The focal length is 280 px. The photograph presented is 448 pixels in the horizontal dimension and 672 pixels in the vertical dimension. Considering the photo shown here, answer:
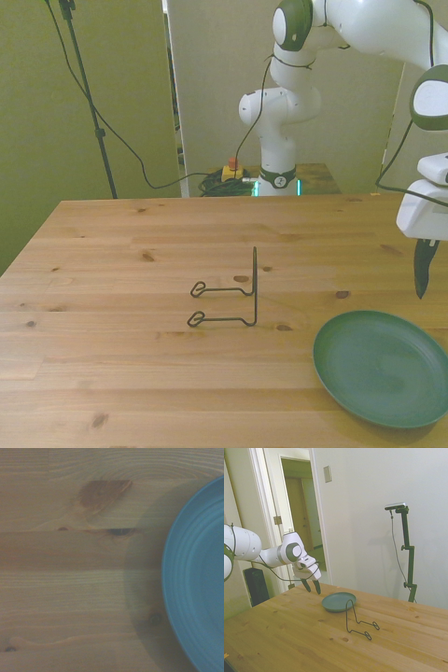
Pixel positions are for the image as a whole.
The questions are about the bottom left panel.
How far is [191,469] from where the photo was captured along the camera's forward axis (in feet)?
0.89

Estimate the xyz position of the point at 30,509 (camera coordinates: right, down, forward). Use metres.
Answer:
(-0.069, -0.043, 0.246)

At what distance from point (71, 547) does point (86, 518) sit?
1.18 inches

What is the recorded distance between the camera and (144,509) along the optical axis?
25.5cm

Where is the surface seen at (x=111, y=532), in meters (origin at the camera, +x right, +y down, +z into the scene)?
(0.000, -0.024, 0.246)

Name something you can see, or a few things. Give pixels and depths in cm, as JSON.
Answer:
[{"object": "plate", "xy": [223, 574], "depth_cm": 24.1}]

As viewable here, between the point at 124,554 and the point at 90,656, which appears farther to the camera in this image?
the point at 124,554

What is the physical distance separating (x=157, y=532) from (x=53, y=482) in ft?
0.34

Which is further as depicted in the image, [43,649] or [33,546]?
[33,546]

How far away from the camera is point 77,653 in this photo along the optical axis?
0.707ft

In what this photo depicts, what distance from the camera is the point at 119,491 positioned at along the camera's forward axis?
25.7 centimetres

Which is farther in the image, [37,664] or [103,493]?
[103,493]

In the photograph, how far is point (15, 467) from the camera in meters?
0.26

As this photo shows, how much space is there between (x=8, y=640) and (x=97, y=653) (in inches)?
2.66

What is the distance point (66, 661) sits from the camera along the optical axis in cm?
21.3

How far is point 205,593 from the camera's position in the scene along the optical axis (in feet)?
0.77

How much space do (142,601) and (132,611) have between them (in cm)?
1.1

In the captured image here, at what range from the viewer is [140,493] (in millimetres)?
259
